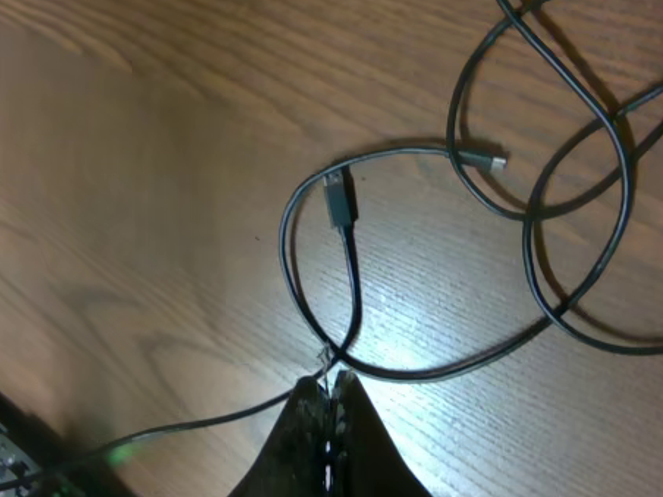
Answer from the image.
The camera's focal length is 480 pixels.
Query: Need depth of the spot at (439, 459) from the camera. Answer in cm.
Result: 31.3 centimeters
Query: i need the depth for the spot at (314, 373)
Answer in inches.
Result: 13.5 inches
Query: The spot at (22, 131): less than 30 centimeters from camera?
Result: nope
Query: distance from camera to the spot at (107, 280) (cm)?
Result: 41.7 centimeters
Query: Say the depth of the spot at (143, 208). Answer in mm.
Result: 387 millimeters
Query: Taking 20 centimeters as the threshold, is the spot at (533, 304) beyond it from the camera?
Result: yep
